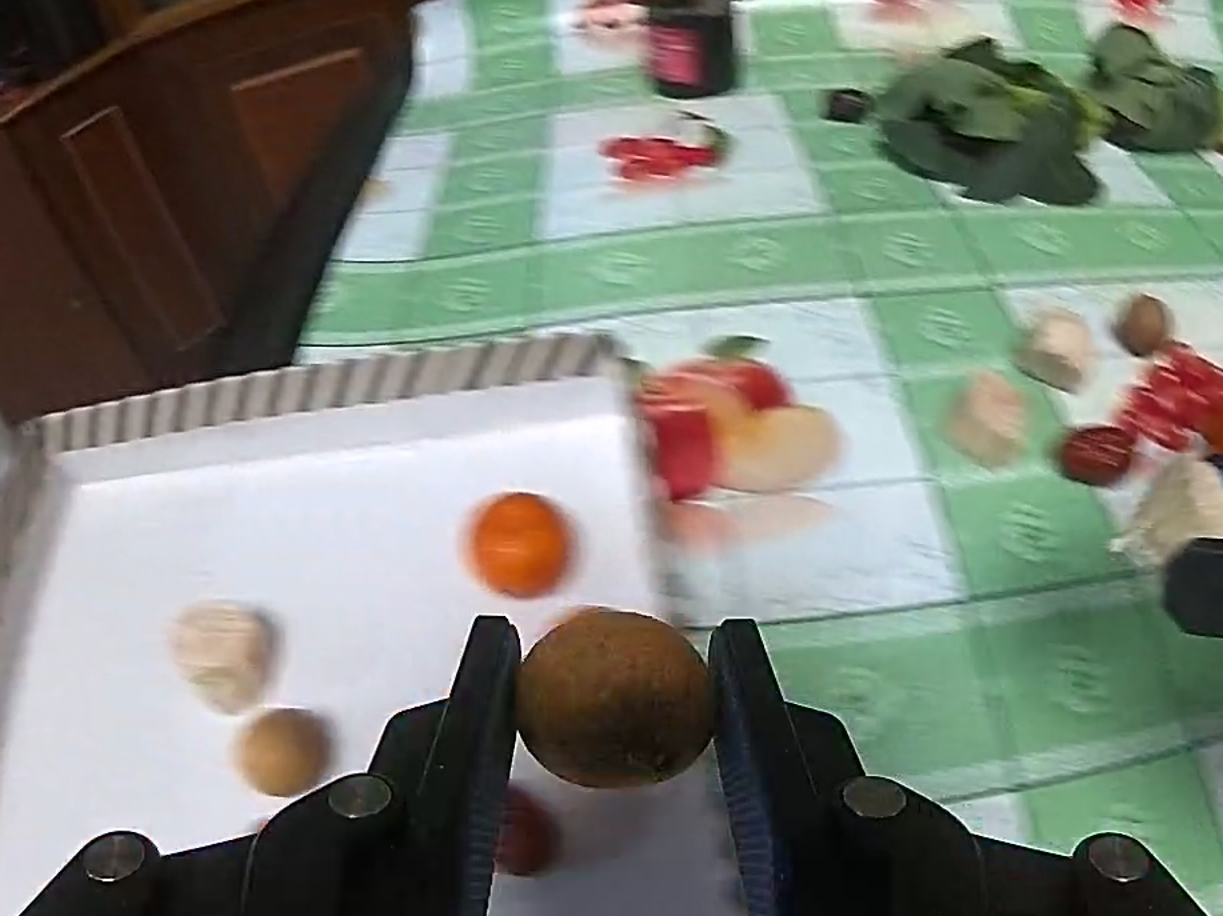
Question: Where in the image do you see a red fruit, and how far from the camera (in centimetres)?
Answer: (x=527, y=832), 18.2 centimeters

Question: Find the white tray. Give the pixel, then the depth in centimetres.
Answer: (x=356, y=462), 27.9 centimeters

